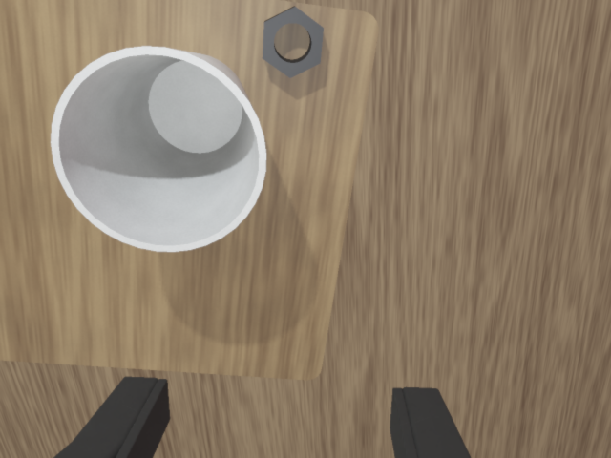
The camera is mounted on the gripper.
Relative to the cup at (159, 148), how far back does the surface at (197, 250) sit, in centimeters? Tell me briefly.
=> 4.7 centimeters, approximately.
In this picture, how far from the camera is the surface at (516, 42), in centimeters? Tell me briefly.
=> The depth is 30.6 centimeters.
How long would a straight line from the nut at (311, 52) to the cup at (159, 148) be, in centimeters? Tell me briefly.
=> Around 10.2 centimeters.
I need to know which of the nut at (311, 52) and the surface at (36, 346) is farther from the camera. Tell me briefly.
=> The surface at (36, 346).
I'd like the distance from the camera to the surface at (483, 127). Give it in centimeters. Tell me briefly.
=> The surface at (483, 127) sits about 32.6 centimeters away.
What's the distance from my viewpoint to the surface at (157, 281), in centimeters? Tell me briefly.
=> The camera is 35.8 centimeters from the surface at (157, 281).
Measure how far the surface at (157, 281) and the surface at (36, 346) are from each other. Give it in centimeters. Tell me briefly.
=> Around 10.5 centimeters, point to point.
